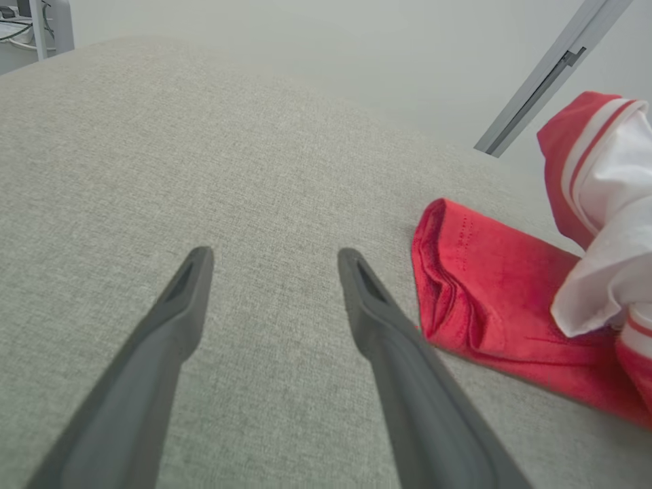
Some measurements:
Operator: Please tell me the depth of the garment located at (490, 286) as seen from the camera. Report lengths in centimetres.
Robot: Its depth is about 20.4 cm.
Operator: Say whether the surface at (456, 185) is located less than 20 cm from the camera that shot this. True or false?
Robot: False
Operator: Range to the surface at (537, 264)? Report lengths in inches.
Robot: That's 8.7 in.
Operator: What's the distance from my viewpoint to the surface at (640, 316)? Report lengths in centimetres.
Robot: About 17.3 cm from the camera.
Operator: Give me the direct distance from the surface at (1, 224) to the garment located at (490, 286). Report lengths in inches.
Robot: 10.3 in
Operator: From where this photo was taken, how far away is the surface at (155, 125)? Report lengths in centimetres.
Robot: Somewhere near 23.2 cm.
